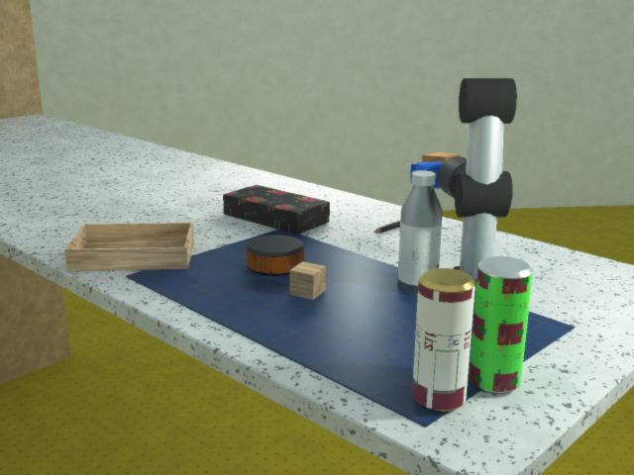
**Depth of the can located at [273, 254] from the viewer (centimeters)?**
104.5cm

**Taking 260cm as the threshold, is pixel [113, 256] beyond it from the camera?**
No

**From where this photo was taken, how far away is pixel [481, 223] (centimeters)?**
93.3cm

**I'd like the distance from the camera to the bottle located at [419, 233]. In centimeters, please.**
96.6cm

**Check: pixel [411, 236] nearer than 70cm to camera?**
No

**farther from camera: pixel [362, 133] than the block located at [307, 280]?**
Yes

**Out of pixel [460, 164] and pixel [331, 44], which is closer in?**
Pixel [460, 164]

